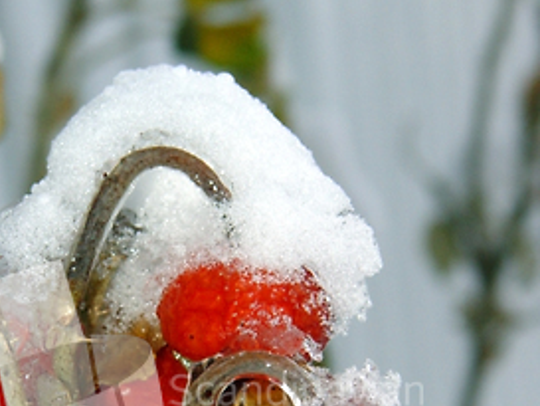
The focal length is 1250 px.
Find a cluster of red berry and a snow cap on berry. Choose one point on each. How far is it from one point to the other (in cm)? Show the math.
Cluster of red berry: at (206, 321), depth ≈ 15.3 cm
Snow cap on berry: at (177, 208), depth ≈ 16.4 cm
Offset across the image ≈ 1.6 cm
Depth offset = 16.4 - 15.3 = 1.1 cm
Straight-line distance = sqrt(offset across the image^2 + depth offset^2) = sqrt(1.6^2 + 1.1^2) = 1.9 cm
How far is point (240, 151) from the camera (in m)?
0.162
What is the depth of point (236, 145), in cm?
16.3
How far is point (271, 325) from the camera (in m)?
0.154
